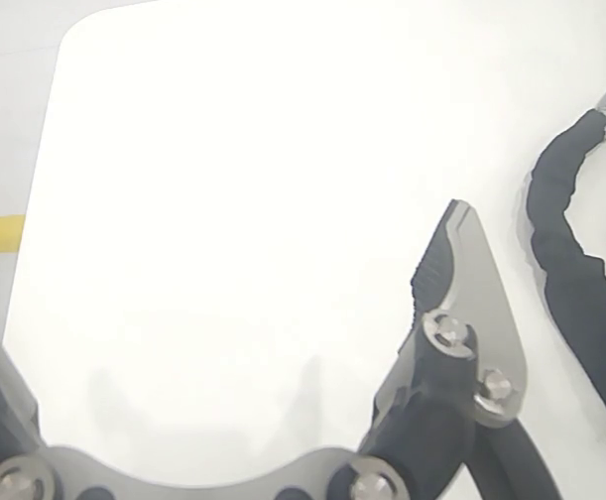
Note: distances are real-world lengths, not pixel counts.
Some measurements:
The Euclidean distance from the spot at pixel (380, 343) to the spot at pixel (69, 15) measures 164.4 cm.
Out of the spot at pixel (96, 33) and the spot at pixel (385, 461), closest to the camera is the spot at pixel (385, 461).
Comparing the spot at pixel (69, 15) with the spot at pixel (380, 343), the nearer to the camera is the spot at pixel (380, 343).
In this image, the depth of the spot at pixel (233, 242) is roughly 33.8 cm.
